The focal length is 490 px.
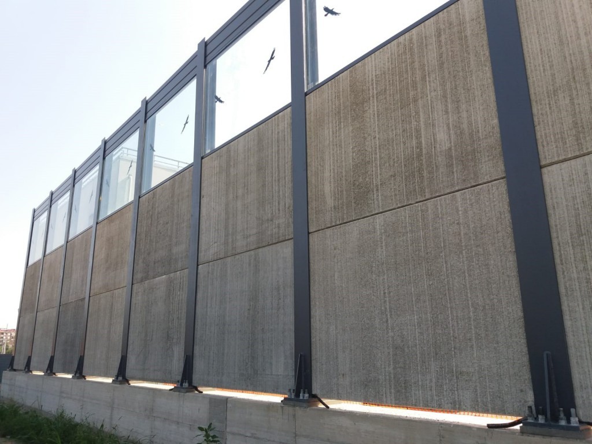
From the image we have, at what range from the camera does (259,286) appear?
27.1 ft

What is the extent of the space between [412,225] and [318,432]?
2986mm

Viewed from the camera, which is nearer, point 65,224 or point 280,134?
point 280,134

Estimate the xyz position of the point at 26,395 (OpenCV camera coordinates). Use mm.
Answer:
(-10305, 6652, 18609)

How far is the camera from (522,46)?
17.5 feet

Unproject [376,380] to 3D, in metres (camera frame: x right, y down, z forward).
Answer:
(1.00, 1.97, 6.05)

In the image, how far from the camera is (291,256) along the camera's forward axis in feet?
25.3

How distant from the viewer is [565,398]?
4449 mm

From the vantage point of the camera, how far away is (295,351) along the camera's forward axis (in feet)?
23.6

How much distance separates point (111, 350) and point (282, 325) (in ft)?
24.3

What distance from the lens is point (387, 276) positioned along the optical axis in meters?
6.17

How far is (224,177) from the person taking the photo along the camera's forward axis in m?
9.77

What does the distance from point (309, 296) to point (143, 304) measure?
6.13 meters

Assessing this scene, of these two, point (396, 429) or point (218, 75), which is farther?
point (218, 75)

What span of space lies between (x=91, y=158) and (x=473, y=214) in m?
15.7

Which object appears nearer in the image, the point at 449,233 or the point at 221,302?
the point at 449,233

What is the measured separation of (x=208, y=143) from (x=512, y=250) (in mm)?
7243

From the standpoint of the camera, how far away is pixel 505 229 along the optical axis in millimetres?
5121

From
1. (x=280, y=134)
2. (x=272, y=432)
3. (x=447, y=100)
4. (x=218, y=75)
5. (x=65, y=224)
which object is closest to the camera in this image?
(x=447, y=100)

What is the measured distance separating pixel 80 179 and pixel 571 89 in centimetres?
1795

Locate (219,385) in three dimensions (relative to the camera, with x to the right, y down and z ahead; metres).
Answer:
(-1.38, 2.96, 8.77)

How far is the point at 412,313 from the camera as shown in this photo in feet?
19.0

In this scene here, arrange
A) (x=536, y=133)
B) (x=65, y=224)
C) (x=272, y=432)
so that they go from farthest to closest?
(x=65, y=224) → (x=272, y=432) → (x=536, y=133)
